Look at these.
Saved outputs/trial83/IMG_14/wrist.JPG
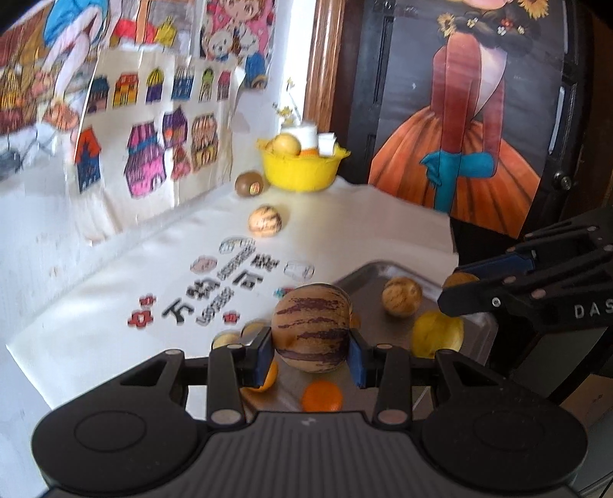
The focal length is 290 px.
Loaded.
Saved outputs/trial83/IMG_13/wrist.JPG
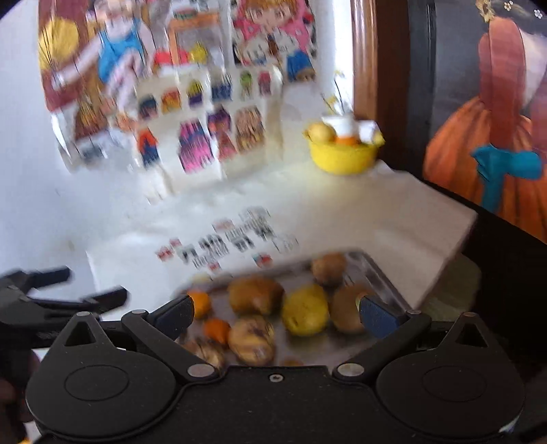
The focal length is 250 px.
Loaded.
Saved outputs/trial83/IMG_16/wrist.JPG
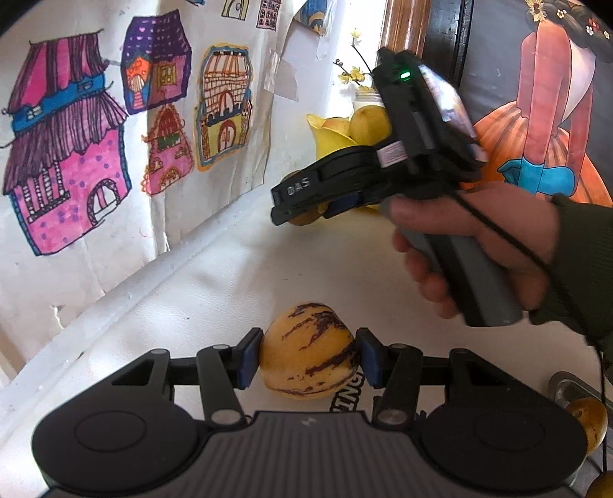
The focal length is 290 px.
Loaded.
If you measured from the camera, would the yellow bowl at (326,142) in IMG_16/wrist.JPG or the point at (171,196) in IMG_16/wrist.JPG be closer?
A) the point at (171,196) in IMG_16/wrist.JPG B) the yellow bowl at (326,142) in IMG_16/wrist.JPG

A

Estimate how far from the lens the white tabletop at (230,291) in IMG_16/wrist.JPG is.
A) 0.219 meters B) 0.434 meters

A

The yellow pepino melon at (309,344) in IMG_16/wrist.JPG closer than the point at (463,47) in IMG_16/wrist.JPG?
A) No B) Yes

B

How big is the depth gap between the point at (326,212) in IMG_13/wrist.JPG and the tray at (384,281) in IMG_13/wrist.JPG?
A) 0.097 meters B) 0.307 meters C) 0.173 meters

C

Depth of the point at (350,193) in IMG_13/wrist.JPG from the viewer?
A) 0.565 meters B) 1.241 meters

A

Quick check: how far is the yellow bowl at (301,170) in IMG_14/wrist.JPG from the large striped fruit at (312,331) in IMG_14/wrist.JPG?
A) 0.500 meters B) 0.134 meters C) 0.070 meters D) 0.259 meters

A

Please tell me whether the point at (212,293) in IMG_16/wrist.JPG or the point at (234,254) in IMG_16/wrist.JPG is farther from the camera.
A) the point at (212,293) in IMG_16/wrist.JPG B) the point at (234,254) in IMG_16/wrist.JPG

B

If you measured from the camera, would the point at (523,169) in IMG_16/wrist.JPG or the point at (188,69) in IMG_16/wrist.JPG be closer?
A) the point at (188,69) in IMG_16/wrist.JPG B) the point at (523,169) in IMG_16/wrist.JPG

A

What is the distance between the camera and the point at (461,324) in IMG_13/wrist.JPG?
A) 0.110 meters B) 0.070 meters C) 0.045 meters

B

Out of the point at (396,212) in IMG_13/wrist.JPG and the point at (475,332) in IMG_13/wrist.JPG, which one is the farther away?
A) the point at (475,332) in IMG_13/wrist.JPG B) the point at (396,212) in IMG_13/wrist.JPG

B

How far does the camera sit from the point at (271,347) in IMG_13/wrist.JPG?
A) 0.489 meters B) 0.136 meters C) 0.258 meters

C

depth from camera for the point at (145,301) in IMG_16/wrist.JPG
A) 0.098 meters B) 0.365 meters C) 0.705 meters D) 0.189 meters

D

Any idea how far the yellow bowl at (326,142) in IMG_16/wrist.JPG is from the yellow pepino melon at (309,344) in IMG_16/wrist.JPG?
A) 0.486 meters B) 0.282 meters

B

